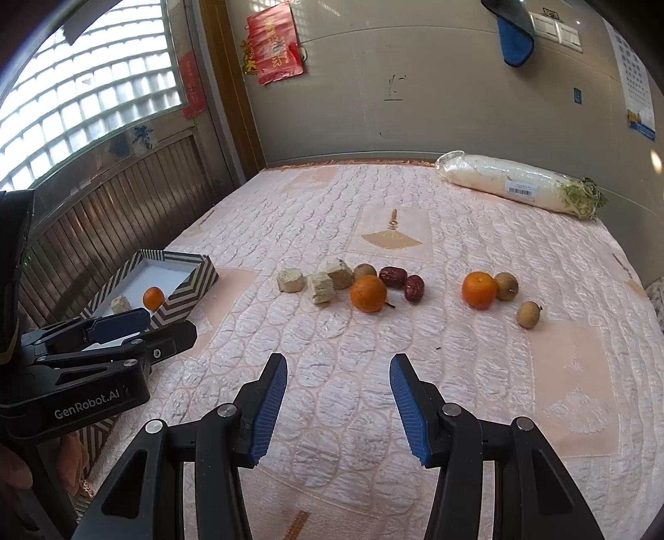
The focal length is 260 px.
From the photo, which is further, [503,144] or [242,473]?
[503,144]

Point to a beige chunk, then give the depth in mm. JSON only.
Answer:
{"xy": [121, 305], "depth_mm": 279}

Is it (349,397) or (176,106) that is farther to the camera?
(176,106)

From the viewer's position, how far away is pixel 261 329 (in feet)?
0.767

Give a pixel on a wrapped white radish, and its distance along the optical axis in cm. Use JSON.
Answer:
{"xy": [520, 183], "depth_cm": 32.3}

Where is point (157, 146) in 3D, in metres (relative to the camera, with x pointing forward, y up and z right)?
(0.490, 0.331, -0.443)

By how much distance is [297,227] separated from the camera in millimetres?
379

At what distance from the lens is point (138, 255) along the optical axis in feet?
1.231

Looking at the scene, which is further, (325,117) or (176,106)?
(325,117)

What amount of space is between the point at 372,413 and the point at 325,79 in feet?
2.638

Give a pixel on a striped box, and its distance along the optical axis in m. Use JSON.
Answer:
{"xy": [195, 287], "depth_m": 0.277}

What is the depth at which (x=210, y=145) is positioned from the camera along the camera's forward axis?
0.663m

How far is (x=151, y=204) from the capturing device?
51.8 centimetres

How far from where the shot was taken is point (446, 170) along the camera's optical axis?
0.409m

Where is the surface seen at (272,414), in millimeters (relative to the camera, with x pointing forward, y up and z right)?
(86, -55, -23)

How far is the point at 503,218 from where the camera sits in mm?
322

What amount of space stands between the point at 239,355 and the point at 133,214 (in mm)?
520

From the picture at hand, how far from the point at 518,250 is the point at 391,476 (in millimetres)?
292

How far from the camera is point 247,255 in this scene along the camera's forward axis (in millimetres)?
346

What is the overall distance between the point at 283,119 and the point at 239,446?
876 millimetres
